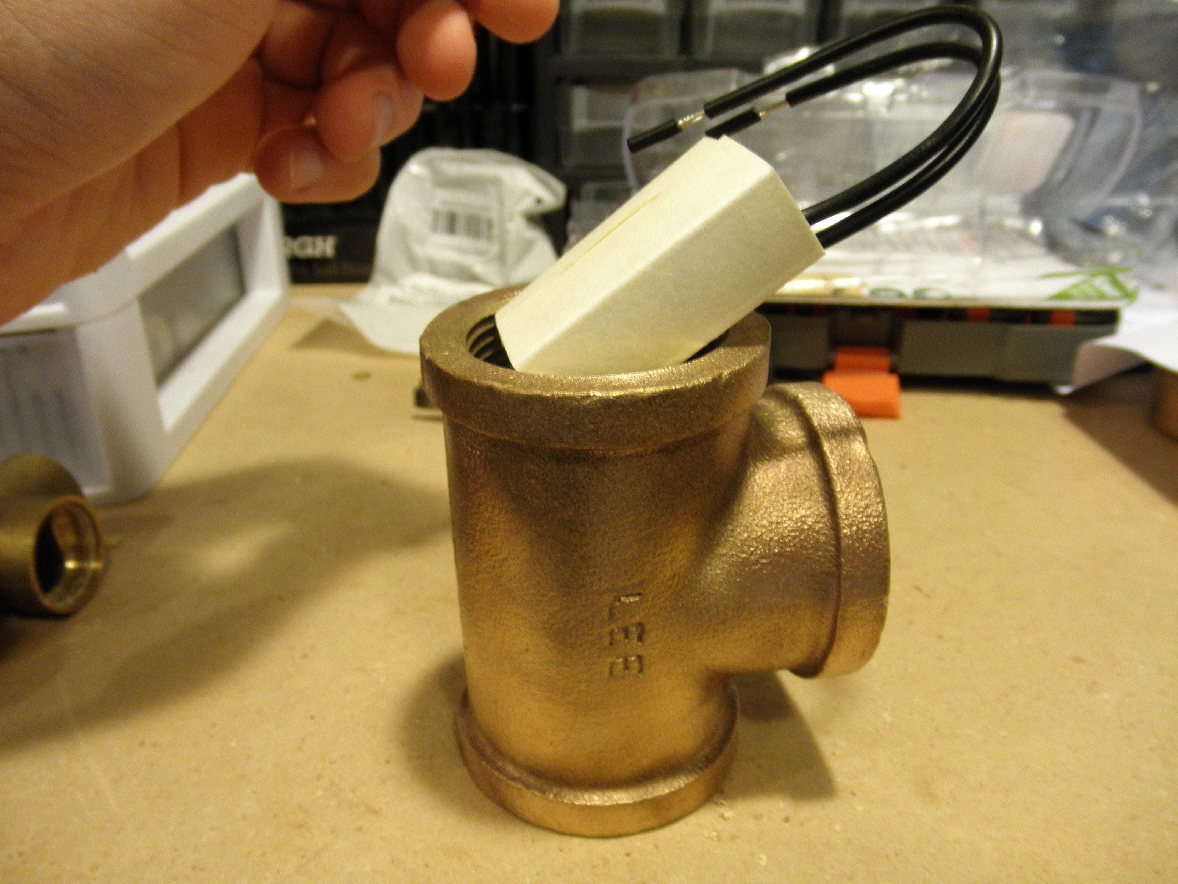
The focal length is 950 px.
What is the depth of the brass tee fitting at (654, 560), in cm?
16.8
